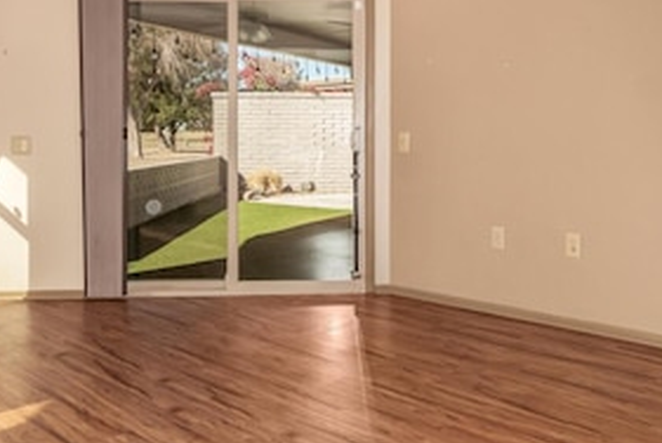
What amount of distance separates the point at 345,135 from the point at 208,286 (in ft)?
4.59

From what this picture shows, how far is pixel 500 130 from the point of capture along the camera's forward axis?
436cm

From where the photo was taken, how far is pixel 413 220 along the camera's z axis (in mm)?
4880

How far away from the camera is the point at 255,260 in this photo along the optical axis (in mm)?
5212

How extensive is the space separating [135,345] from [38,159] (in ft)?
5.67

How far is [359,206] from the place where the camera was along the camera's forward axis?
5.05 metres

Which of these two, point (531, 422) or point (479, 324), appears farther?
point (479, 324)

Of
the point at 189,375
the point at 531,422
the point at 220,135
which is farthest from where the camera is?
the point at 220,135

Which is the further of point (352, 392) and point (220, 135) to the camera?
point (220, 135)

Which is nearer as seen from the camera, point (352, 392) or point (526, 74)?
point (352, 392)

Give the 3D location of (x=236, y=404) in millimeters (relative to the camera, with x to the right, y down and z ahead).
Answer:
(-373, 728, 3119)

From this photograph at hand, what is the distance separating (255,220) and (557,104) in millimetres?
2245

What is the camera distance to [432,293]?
4829 millimetres

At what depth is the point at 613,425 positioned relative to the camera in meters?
2.82

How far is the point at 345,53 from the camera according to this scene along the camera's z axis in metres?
4.94

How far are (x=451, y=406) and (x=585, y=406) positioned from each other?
55cm

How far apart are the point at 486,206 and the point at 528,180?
1.13ft

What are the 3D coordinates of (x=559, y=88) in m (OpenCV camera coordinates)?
(1.34, -0.78, 4.05)

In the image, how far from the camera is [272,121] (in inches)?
198

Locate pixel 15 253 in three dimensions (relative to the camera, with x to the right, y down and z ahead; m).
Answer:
(-2.10, 0.18, 5.07)

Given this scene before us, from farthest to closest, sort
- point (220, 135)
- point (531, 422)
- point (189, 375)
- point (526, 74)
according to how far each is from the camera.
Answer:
point (220, 135) → point (526, 74) → point (189, 375) → point (531, 422)

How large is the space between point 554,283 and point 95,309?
9.39 ft

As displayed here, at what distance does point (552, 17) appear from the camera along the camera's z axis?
4036 millimetres
